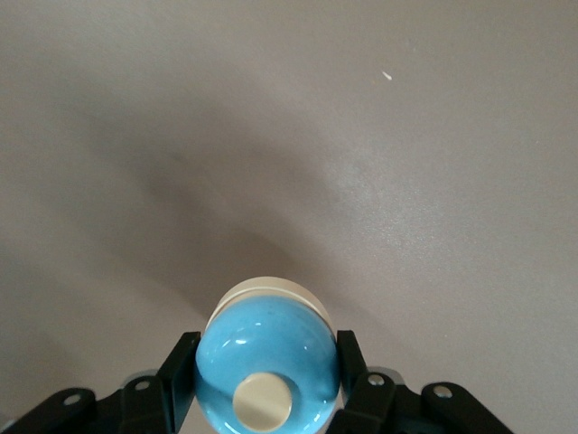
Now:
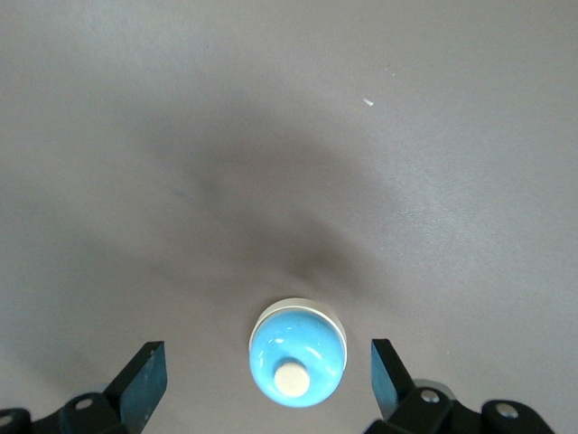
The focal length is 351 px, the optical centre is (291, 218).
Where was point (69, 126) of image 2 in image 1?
[49, 69]
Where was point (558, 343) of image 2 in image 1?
[548, 328]
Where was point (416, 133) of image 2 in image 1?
[432, 111]
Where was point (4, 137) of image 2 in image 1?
out of view
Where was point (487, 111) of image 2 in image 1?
[502, 96]
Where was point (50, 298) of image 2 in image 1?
[9, 269]
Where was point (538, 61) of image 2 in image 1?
[554, 50]
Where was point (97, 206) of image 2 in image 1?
[76, 165]
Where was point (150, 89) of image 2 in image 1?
[150, 36]
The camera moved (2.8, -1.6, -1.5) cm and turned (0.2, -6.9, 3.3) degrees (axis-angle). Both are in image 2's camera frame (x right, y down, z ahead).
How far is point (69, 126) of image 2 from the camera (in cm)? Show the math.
Same point in image 1: (49, 69)
Lens distortion: small
Without the rotation = (49, 69) rotated by (-0.2, 6.9, -3.3) degrees = (100, 93)
Parallax in y = 93 - 126 = -33 px
Pixels from centre = 93 - 218 = -125 px
Depth = (focal length * move down - pixels from centre * move ahead) / parallax = (351 * (-1.6) - (-125) * (-1.5)) / (-33) = (-561.6 - 187.5) / (-33) = -749.1 / (-33) = 22.7 cm
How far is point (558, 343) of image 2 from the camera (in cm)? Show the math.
Same point in image 1: (548, 328)
Lens distortion: small
Without the rotation = (548, 328) rotated by (-0.2, 6.9, -3.3) degrees = (627, 323)
Parallax in x = 627 - 558 = 69 px
Pixels from centre = 627 - 291 = 336 px
Depth = (focal length * move right - pixels from centre * move ahead) / parallax = (351 * 2.8 - 336 * (-1.5)) / 69 = (982.8 - (-504)) / 69 = 1486.8 / 69 = 21.5 cm
